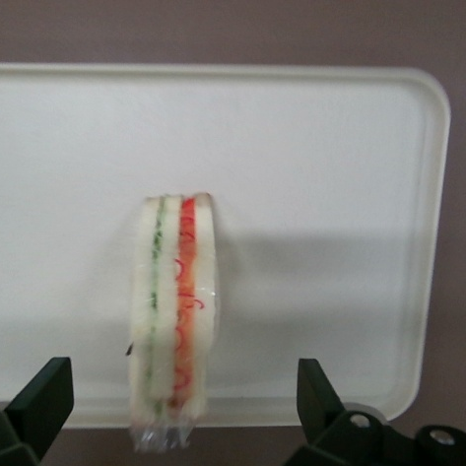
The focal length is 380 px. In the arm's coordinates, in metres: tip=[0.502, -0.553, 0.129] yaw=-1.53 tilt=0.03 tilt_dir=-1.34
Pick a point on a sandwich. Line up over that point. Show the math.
Sandwich: pixel (174, 313)
Going straight down, the gripper lands at: (192, 318)
Offset right in the image ~ -0.010 m
Offset up in the image ~ 0.002 m
Image right, in the arm's axes = (cos(yaw), sin(yaw)) = (cos(-1.53), sin(-1.53)) = (0.041, -0.999)
Image up, in the arm's axes = (-sin(yaw), cos(yaw)) = (0.999, 0.041)
Move = offset right * image right + offset up * image up = -0.010 * (0.041, -0.999) + 0.002 * (0.999, 0.041) = (0.002, 0.010) m
Goal = tip + move = (0.502, -0.553) + (0.002, 0.010) = (0.504, -0.543) m
Distance to move = sqrt(0.002**2 + 0.010**2) = 0.010 m
Lined up before the move (within 0.02 m)? 0.010 < 0.02, so yes
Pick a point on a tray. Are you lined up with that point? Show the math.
Tray: pixel (17, 178)
Going straight down, the gripper lands at: (192, 318)
Offset right in the image ~ -0.125 m
Offset up in the image ~ 0.079 m
Image right, in the arm's axes = (cos(yaw), sin(yaw)) = (cos(-1.53), sin(-1.53)) = (0.041, -0.999)
Image up, in the arm's axes = (-sin(yaw), cos(yaw)) = (0.999, 0.041)
Move = offset right * image right + offset up * image up = -0.125 * (0.041, -0.999) + 0.079 * (0.999, 0.041) = (0.074, 0.128) m
Goal = tip + move = (0.502, -0.553) + (0.074, 0.128) = (0.576, -0.425) m
Distance to move = sqrt(0.074**2 + 0.128**2) = 0.148 m
Lined up (within 0.02 m)? 0.148 >= 0.02, so no
